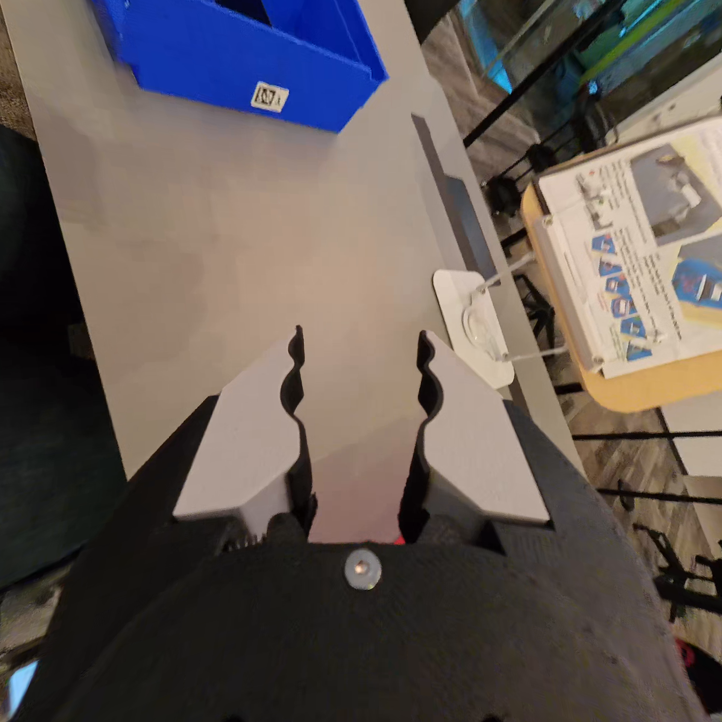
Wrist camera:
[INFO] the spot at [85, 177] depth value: 262mm
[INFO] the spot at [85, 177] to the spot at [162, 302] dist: 122mm
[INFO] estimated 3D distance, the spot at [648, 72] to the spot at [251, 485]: 6009mm
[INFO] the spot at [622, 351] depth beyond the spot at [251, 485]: 323mm
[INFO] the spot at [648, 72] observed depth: 3593mm
